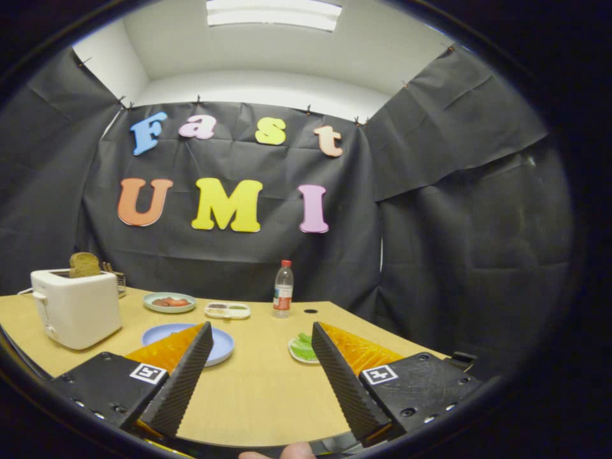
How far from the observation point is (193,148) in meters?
0.979

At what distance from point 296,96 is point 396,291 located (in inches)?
64.82

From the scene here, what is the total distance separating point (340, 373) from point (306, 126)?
1434 mm

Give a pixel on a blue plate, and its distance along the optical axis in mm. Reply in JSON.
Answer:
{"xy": [222, 342], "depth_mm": 365}

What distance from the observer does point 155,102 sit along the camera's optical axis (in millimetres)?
901

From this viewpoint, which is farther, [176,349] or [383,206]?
[383,206]

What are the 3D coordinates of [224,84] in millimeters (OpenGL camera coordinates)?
(-545, 1282, -1072)

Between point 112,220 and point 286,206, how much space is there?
1.004 m

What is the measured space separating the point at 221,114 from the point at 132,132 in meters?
0.637

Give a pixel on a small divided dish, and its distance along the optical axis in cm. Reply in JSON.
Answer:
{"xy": [227, 310], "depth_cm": 62.9}

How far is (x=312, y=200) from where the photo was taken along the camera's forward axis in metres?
1.163

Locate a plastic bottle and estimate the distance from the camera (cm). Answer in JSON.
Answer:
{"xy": [283, 289], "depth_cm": 67.0}

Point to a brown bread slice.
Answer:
(85,265)

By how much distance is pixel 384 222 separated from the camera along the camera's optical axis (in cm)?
120.4

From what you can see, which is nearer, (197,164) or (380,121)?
(197,164)

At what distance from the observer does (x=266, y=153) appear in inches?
44.14

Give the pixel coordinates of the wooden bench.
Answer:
(259,395)

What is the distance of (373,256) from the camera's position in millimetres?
1192

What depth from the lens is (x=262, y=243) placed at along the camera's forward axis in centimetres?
104.9

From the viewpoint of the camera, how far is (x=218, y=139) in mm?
1036

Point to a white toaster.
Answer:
(76,308)

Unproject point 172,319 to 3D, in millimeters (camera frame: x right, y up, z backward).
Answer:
(-395, -319, -470)

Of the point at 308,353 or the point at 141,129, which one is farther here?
the point at 141,129
